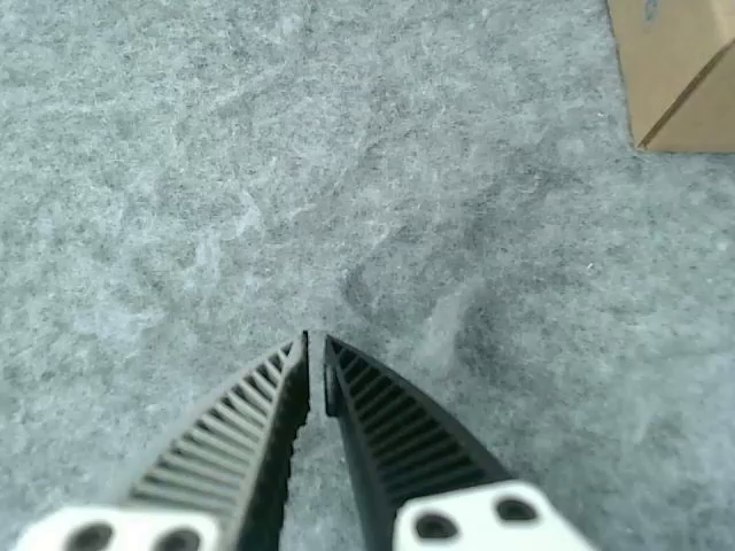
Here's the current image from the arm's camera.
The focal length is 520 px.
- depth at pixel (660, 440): 6 inches
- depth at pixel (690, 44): 5 inches
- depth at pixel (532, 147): 7 inches
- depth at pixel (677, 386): 6 inches
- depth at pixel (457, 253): 6 inches
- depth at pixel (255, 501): 3 inches
